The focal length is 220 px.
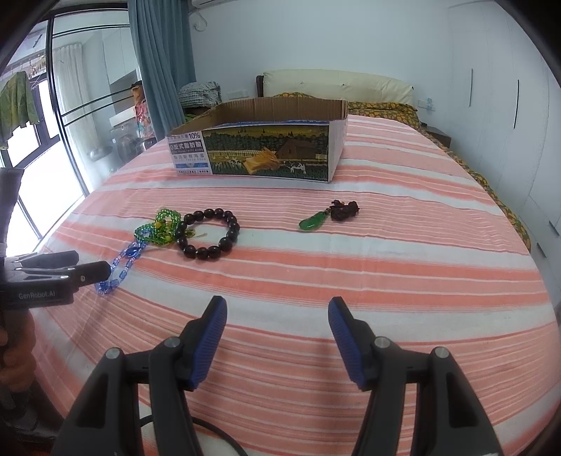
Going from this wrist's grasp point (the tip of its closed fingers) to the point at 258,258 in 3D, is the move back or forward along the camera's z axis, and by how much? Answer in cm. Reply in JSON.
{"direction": "forward", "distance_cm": 6.4}

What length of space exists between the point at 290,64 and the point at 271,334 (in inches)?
102.91

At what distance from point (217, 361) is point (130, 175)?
484mm

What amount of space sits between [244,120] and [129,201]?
1.003 ft

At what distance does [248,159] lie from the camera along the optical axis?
0.964 ft

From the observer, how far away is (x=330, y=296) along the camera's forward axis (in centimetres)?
15.7

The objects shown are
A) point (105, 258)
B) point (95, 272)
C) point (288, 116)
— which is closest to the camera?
point (95, 272)

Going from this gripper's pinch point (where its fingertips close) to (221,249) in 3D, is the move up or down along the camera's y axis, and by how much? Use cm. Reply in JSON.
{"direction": "up", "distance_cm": 3.0}

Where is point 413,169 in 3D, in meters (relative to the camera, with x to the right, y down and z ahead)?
(0.239, -0.127, 0.304)

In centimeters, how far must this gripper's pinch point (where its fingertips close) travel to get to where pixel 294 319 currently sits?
2.7

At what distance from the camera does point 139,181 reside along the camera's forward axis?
37.2cm

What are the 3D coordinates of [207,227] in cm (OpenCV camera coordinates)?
(-7.8, -1.7, 23.4)

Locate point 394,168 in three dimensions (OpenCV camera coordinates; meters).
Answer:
(0.197, -0.125, 0.307)

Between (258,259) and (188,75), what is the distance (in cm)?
289.0

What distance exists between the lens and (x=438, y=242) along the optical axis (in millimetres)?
183

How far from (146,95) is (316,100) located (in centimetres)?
176.0

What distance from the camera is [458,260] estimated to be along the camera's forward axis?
0.162m

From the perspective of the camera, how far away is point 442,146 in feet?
4.009

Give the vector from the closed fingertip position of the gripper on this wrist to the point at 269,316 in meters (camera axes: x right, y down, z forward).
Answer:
(-0.006, 0.017, 0.021)

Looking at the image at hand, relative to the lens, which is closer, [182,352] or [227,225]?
[182,352]

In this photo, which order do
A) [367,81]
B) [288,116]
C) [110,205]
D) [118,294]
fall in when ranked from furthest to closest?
1. [367,81]
2. [288,116]
3. [110,205]
4. [118,294]

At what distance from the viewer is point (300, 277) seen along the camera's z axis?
0.567ft

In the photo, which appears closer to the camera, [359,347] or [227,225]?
[359,347]

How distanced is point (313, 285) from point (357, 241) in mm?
67

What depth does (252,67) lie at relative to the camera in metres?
1.858

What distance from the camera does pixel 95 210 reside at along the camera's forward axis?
1.023ft

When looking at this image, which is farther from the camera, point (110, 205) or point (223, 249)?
point (110, 205)
